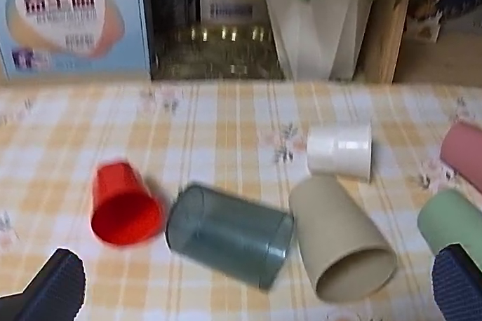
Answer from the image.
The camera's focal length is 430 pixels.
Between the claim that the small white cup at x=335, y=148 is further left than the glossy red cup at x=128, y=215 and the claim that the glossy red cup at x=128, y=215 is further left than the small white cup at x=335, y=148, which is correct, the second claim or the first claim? The second claim.
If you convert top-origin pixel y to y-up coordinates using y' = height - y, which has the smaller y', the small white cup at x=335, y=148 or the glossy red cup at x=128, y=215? The glossy red cup.
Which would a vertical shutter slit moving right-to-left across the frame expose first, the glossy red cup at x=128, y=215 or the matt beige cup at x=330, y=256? The matt beige cup.
